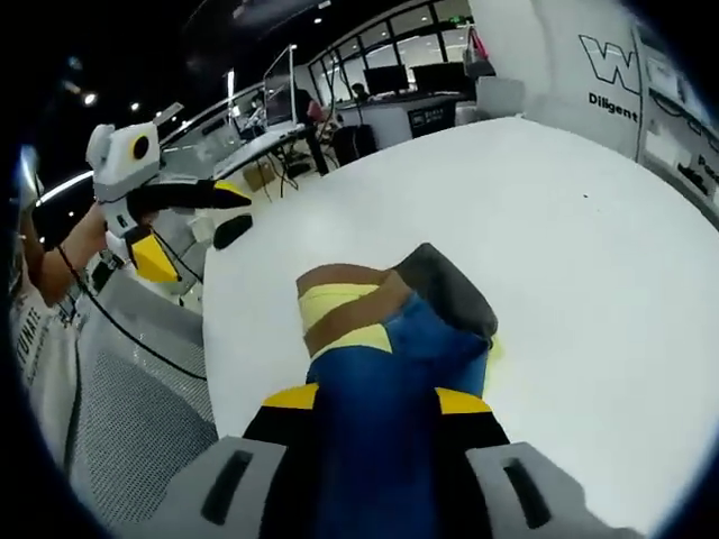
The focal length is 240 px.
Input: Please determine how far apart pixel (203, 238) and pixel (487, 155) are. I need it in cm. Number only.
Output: 176.0
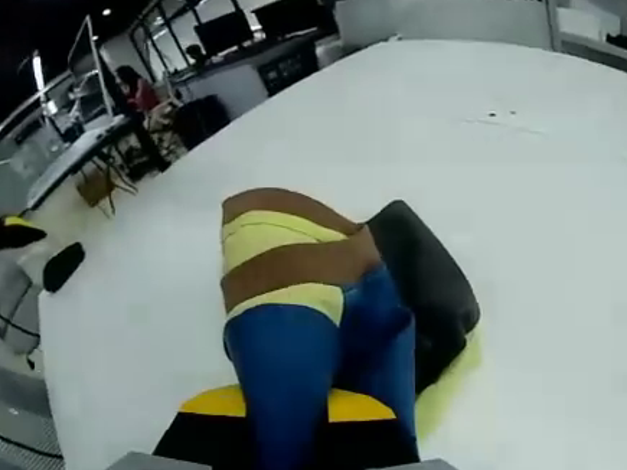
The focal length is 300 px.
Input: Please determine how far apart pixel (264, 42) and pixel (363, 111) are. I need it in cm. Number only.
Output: 241.7
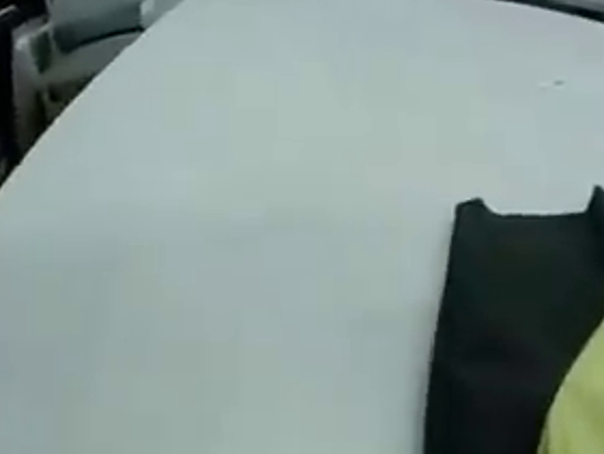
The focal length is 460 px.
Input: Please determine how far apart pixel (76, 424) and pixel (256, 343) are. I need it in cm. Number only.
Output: 7.7
